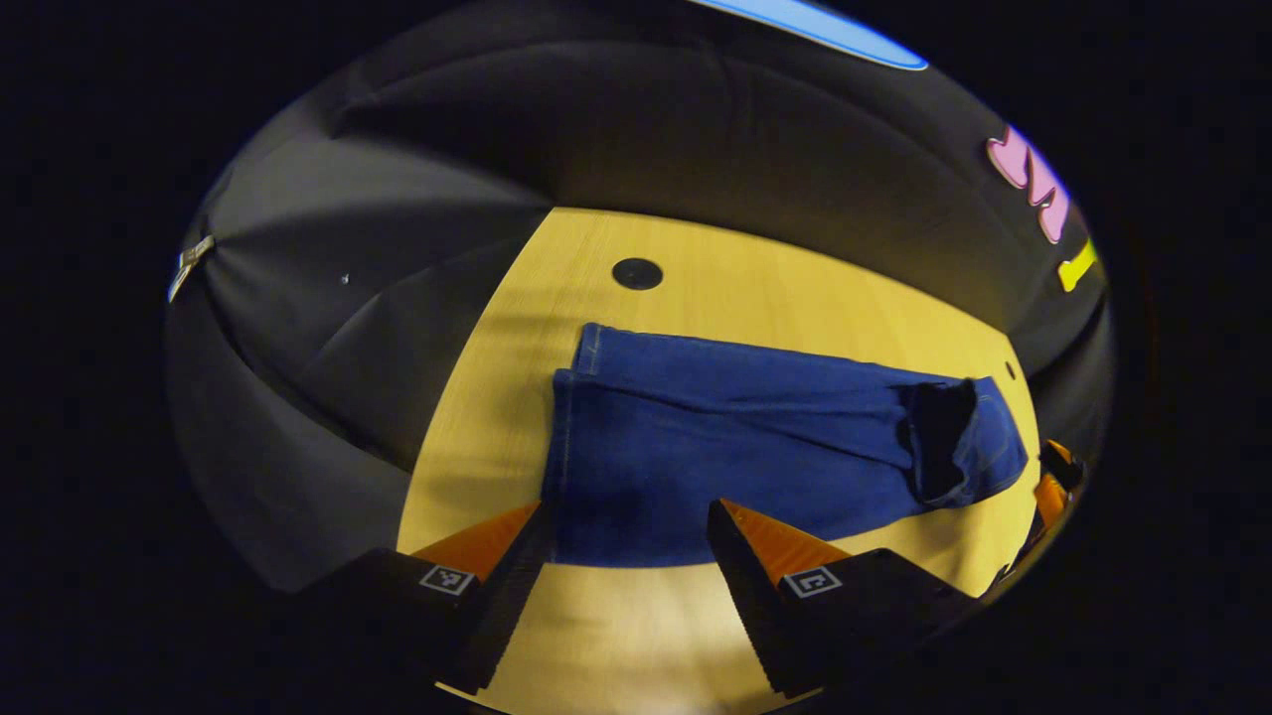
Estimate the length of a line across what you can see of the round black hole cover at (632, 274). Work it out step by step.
Actual size ≈ 5.1 cm
Endpoints: (612, 274), (662, 274)
Size in the image = 662 − 612 = 50 px
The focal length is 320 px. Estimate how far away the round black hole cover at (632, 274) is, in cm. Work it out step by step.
Depth = focal length × actual size / size in the image = 320 × 5.1 / 50 = 32.6 cm
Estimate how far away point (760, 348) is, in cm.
27.3
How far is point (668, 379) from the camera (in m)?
0.26
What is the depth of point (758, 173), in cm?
24.3
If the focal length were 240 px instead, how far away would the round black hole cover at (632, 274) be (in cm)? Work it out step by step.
Depth = focal length × actual size / size in the image = 240 × 5.1 / 50 = 24.5 cm
